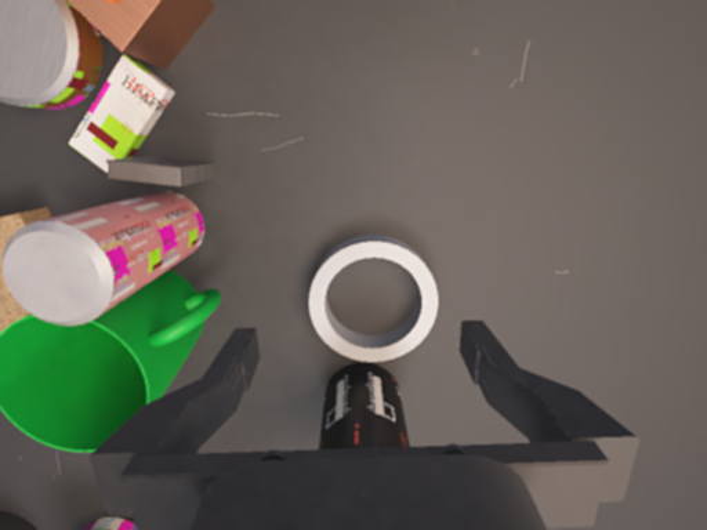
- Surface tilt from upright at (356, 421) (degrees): 0 degrees
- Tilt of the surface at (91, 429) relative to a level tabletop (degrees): 89 degrees
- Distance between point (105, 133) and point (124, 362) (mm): 179 mm
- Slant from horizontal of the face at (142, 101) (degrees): 0 degrees
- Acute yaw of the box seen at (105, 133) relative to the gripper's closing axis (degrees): 48 degrees
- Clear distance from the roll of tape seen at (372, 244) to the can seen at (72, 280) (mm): 92 mm
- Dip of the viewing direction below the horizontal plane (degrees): 74 degrees
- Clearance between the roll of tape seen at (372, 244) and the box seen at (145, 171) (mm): 103 mm
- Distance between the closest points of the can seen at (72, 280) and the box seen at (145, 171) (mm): 13 mm
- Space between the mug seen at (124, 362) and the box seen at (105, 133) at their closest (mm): 72 mm
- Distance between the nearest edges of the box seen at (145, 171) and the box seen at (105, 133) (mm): 14 mm
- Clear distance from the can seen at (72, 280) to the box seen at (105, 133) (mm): 25 mm
